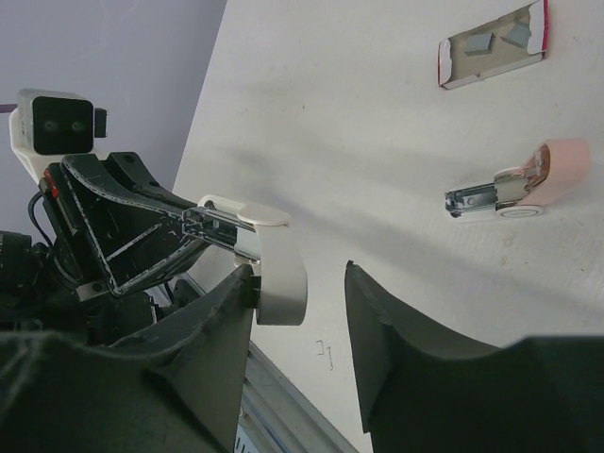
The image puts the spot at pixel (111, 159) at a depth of 0.26 m.
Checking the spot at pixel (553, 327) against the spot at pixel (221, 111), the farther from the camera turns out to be the spot at pixel (221, 111).
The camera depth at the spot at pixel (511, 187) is 0.23 m.
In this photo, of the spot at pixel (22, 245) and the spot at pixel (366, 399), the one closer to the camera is the spot at pixel (366, 399).
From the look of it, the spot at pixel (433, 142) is 0.29 m from the camera.
